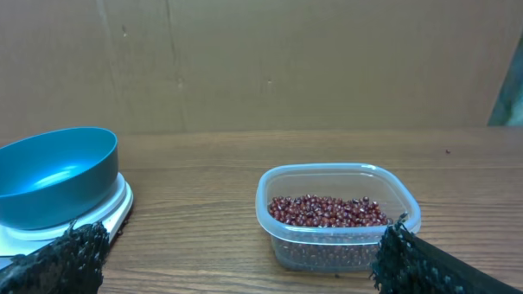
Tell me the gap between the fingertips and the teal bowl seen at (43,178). Measured at the fingertips, my distance to the teal bowl seen at (43,178) is 42.2 centimetres.
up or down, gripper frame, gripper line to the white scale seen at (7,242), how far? In end-effector coordinates, the vertical delta from the gripper's pointing axis to the white scale seen at (7,242) is 17.6 centimetres down.
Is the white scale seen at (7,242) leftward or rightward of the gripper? Compared with the jaws, the white scale seen at (7,242) is off to the left.
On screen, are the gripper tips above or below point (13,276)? The gripper tips appear above point (13,276) in the photo.
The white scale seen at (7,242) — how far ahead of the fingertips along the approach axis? To be level with the white scale seen at (7,242), the gripper must still advance 17.0 centimetres.
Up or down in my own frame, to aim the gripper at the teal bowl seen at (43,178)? In the gripper frame, the vertical direction toward the teal bowl seen at (43,178) is down.
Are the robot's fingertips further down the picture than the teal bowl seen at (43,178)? Yes.
